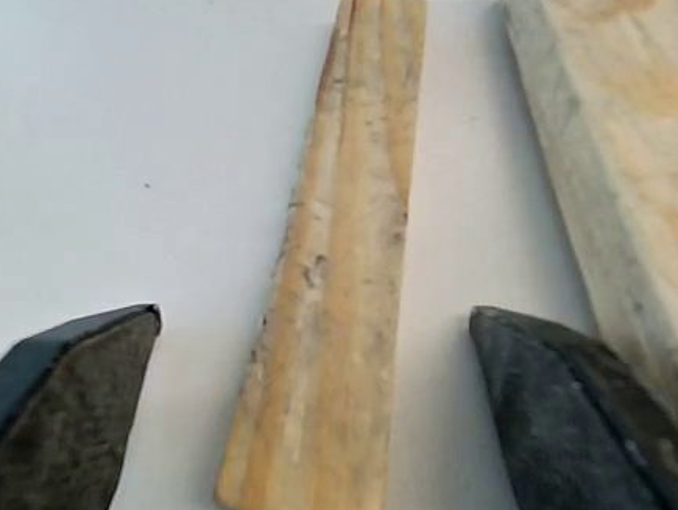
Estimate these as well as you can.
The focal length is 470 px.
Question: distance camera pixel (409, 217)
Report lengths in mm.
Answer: about 120 mm

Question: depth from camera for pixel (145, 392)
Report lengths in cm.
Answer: about 9.4 cm

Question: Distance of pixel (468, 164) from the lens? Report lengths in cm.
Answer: about 13.0 cm

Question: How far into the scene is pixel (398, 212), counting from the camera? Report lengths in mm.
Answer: about 109 mm

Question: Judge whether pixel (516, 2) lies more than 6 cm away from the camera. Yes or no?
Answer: yes

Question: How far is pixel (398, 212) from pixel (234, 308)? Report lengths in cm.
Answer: about 4.3 cm

